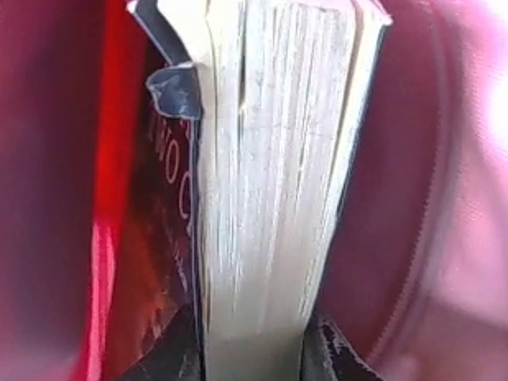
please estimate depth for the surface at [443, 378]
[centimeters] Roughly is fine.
approx. 14 centimetres
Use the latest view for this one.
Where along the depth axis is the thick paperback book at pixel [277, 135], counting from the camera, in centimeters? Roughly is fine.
approx. 11 centimetres
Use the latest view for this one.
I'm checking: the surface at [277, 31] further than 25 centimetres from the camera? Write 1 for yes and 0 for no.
0
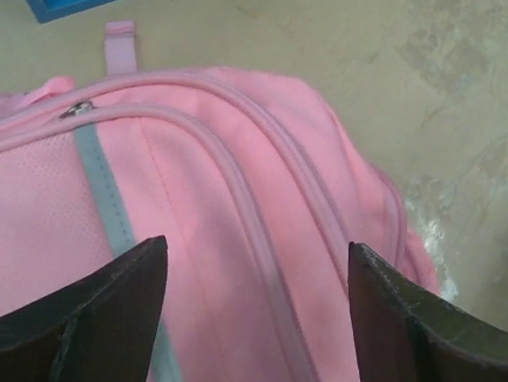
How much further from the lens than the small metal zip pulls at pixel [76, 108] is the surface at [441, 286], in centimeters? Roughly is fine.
approx. 18 centimetres
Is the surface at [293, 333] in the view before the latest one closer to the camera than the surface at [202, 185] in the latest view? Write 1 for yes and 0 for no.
1
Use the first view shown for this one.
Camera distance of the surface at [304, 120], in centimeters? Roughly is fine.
approx. 11 centimetres
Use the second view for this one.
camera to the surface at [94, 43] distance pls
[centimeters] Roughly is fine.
approx. 42 centimetres
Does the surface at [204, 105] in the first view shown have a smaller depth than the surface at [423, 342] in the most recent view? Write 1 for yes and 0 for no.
0
